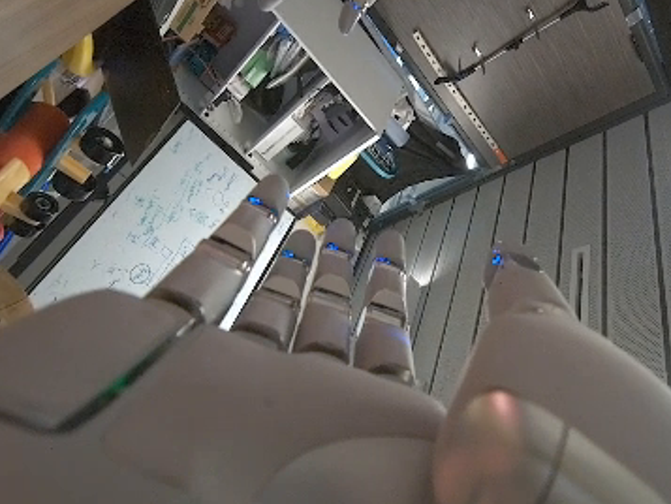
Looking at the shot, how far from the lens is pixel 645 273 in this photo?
129.6 centimetres

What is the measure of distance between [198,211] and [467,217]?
1357 millimetres

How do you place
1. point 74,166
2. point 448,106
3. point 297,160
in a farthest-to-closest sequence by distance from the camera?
point 297,160
point 448,106
point 74,166

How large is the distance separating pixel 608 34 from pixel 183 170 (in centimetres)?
191.4

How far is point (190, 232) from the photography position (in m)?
2.017

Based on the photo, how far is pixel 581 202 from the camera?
1.673 m

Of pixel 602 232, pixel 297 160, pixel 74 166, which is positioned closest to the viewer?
pixel 74 166

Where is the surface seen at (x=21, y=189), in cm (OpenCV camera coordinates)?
(-45.5, -8.7, 70.8)

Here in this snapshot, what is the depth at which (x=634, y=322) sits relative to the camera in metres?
1.240

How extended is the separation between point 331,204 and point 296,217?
0.693 ft

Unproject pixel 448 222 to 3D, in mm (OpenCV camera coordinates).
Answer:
(656, -156, 2320)

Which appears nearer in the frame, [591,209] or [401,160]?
[591,209]

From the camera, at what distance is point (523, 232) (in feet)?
6.041

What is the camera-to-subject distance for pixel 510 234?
74.69 inches

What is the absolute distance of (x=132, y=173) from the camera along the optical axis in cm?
194.3

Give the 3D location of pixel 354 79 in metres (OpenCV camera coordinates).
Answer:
(0.092, -0.691, 1.821)

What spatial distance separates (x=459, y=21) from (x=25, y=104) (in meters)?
1.615

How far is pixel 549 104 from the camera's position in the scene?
1829 millimetres

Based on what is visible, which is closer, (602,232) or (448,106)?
(602,232)

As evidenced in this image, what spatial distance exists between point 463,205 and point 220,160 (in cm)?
129.6

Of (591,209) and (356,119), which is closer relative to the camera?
(591,209)

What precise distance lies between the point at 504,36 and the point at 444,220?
95.3 cm

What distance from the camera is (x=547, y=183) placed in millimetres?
1890
